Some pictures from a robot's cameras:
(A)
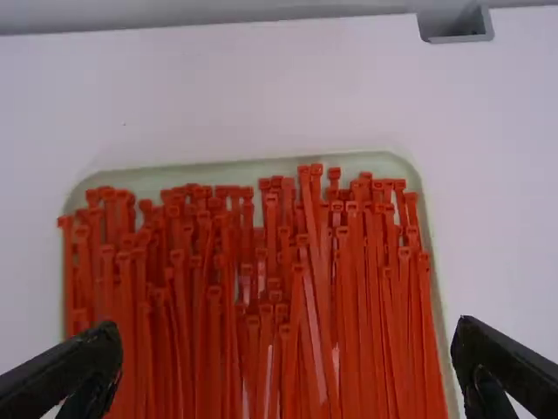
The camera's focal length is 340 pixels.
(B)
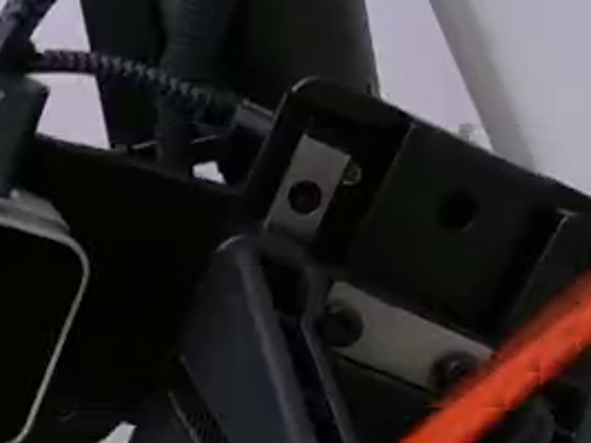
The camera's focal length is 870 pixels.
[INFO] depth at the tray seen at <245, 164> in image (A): 25.8 cm
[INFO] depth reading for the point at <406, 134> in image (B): 14.9 cm
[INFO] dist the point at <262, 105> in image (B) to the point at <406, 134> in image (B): 6.6 cm
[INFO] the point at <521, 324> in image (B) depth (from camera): 14.7 cm
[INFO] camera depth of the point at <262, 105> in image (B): 20.8 cm
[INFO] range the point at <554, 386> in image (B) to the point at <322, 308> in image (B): 4.1 cm
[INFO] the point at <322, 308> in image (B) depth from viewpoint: 13.2 cm
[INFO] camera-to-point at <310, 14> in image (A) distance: 30.2 cm
